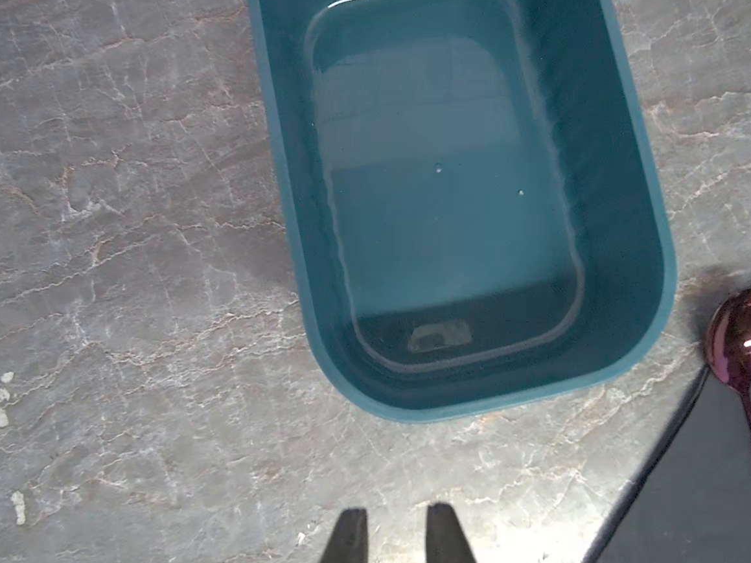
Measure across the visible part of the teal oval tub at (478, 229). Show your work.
Physical size ≈ 16.3 cm
Edge pixels: (277, 176), (638, 109)
Size in the image = √((638 − 277)² + (176 − 109)²) = 367 px
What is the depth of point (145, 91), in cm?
26.9
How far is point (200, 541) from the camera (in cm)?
24.5
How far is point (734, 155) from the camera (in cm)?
26.3
